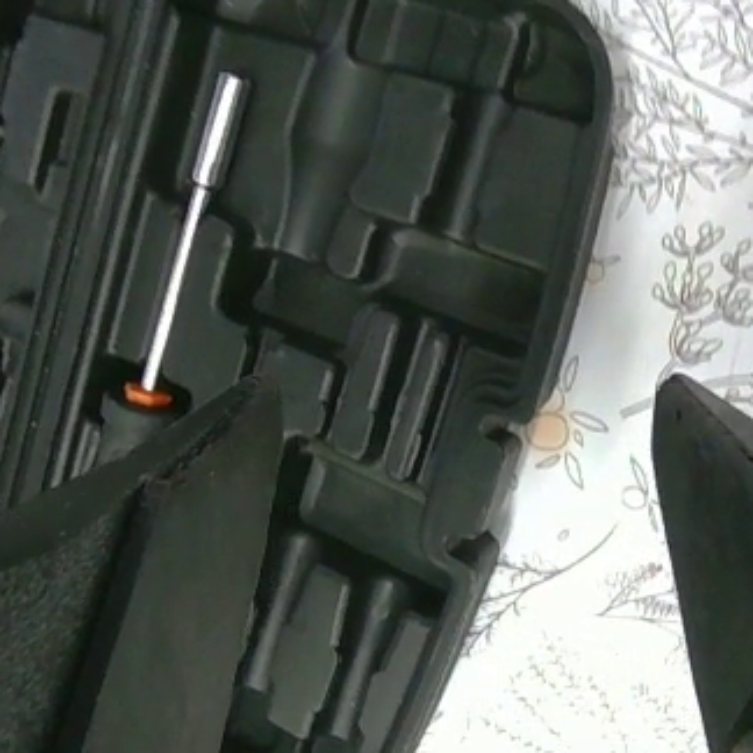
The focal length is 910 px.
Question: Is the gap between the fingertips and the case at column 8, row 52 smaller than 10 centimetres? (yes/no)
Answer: No.

